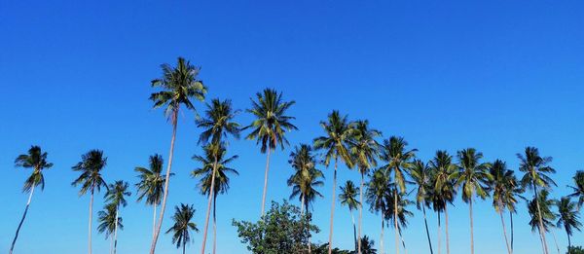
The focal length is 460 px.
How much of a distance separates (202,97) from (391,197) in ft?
113

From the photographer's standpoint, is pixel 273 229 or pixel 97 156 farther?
pixel 97 156

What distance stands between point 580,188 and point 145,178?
61.9 meters

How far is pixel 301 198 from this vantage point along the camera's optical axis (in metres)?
60.1

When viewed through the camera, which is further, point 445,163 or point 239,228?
point 445,163

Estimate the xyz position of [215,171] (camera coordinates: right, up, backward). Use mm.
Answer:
(-7573, -4438, -45562)

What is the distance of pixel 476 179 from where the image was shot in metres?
55.2

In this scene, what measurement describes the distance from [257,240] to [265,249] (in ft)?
4.59

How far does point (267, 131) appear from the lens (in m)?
43.9

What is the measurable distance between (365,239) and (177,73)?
49364 mm

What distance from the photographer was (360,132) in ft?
159

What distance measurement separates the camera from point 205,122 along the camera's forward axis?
43188 mm

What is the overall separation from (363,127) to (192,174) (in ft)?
62.4

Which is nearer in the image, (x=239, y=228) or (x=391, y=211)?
(x=239, y=228)

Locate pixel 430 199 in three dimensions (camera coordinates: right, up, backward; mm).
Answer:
(18198, -9578, -60312)

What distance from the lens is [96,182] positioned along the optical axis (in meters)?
58.1

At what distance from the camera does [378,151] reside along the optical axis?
4962 centimetres

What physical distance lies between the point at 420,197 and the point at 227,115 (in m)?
27.8

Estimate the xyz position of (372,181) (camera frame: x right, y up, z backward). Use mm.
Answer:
(10798, -7329, -61812)

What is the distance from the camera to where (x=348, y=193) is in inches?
2645

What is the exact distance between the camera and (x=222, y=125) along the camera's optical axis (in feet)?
141

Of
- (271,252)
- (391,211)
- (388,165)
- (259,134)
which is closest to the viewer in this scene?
(271,252)

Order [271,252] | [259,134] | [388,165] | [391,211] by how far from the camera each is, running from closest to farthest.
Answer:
[271,252], [259,134], [388,165], [391,211]
